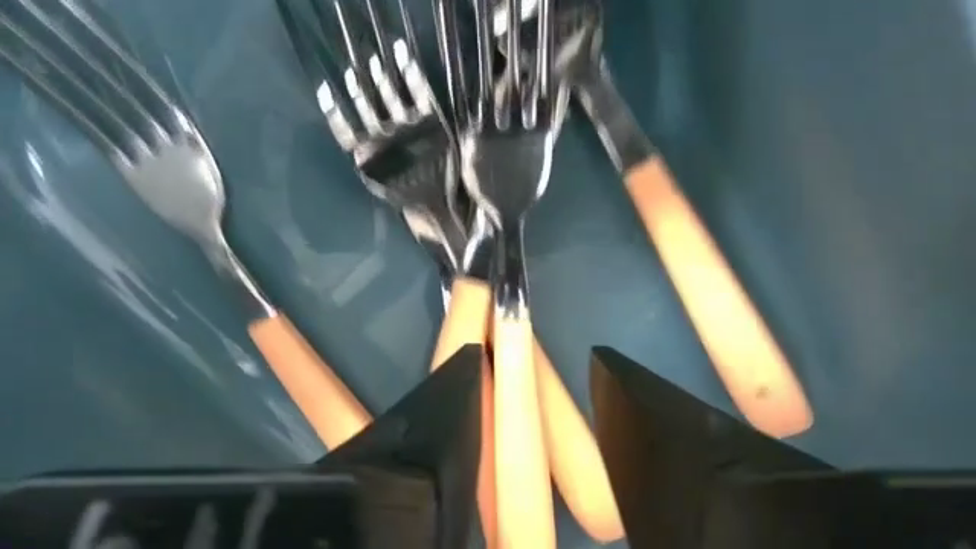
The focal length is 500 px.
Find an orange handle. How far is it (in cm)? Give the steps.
Position in the image: (743, 351)
Edges: (689, 315), (741, 286)
Span in pixels = sqrt((741 - 689)^2 + (315 - 286)^2) = 60 px
Physical span ≈ 1.7 cm
Distance = focal length * physical span / span in pixels = 500 * 1.7 / 60 = 14.2 cm
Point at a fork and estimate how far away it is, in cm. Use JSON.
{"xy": [58, 48], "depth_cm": 11.5}
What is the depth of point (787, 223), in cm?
14.8
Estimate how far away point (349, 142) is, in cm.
12.5
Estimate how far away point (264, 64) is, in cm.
12.0
